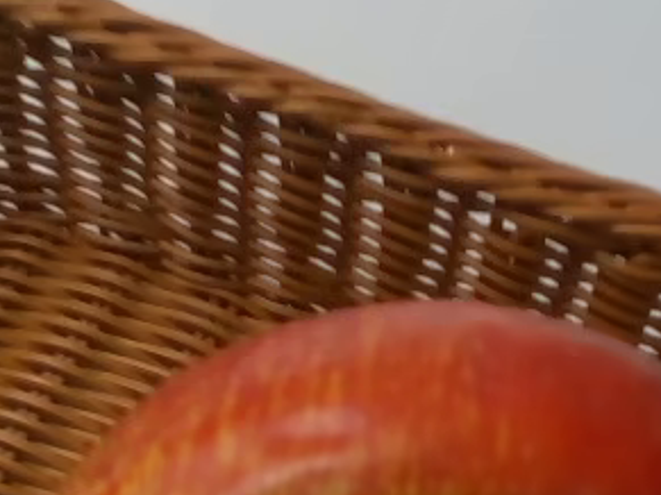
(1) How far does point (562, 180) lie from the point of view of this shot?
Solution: Approximately 11.5 inches
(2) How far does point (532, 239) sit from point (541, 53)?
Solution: Approximately 4.4 inches
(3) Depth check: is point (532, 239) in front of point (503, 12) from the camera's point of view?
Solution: Yes
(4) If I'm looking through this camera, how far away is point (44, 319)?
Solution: Approximately 13.4 inches
